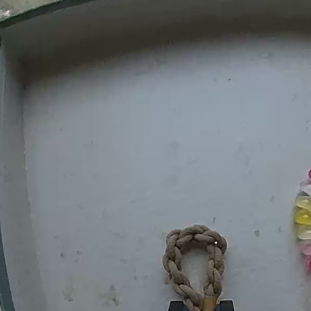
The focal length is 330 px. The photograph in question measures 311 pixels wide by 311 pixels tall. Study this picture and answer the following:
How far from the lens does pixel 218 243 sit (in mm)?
123

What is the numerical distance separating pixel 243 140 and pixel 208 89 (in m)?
0.03

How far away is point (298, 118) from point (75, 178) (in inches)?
4.19

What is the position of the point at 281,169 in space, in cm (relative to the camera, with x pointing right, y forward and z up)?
(5.5, 13.6, -0.5)

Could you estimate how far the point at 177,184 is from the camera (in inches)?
5.38

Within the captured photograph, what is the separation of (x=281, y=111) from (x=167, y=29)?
71mm

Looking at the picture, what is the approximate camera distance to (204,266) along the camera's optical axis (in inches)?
4.90

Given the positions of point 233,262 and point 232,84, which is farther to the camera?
point 232,84

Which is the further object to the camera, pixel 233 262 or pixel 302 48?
pixel 302 48

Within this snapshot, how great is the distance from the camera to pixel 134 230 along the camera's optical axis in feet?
0.43

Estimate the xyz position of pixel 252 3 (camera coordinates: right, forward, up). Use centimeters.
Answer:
(4.6, 15.1, 8.2)

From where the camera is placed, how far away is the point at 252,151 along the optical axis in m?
0.14

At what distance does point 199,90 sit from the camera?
151mm

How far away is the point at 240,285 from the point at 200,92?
0.293ft

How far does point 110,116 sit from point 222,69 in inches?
2.27

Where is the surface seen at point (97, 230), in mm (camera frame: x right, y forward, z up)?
(-25, 133, -31)

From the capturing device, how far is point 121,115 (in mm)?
150

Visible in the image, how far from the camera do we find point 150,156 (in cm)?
14.2

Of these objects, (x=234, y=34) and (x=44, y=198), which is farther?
(x=234, y=34)

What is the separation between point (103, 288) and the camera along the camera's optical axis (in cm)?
12.5
